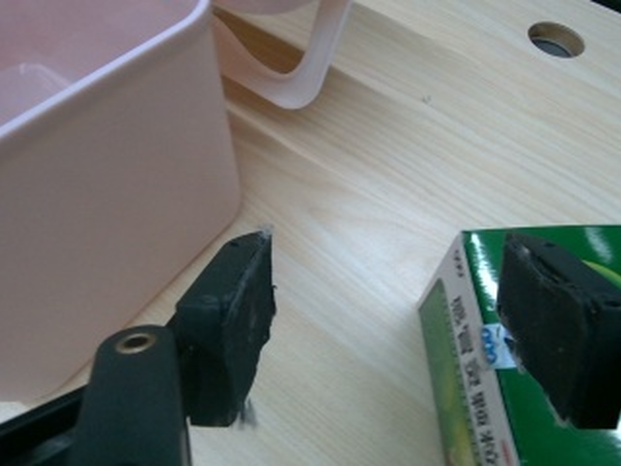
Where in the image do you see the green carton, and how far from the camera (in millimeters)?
(482, 263), 150 millimeters
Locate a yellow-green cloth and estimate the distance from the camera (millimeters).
This image doesn't seem to have a yellow-green cloth in it.
